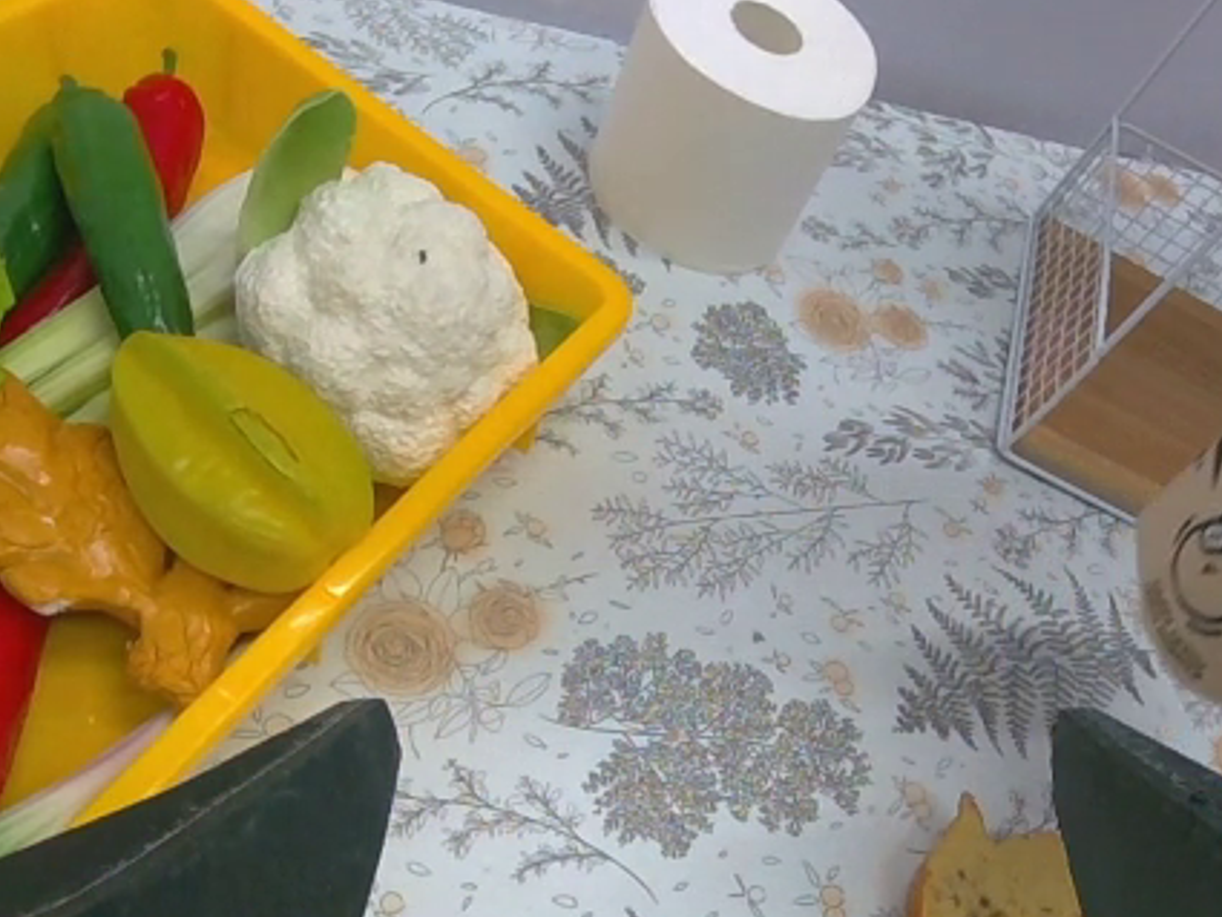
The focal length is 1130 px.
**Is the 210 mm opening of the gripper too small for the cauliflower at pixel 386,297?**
No

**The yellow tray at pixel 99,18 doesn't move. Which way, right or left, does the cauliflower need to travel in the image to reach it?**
Left

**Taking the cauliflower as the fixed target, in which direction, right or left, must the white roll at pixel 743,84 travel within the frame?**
Left

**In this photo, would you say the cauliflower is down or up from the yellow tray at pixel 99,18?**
Down

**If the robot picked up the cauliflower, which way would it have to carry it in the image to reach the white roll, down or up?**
Up

